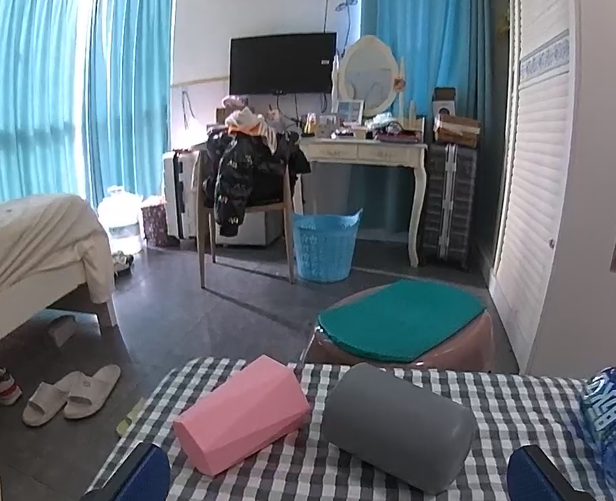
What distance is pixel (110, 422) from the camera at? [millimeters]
Around 1040 millimeters.
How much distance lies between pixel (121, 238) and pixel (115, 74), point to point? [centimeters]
Around 159.0 centimeters.
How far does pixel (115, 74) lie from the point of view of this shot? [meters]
Around 3.071 meters.
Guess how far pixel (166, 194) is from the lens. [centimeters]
Around 269.9 centimeters.
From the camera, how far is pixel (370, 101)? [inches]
Around 97.5 inches.
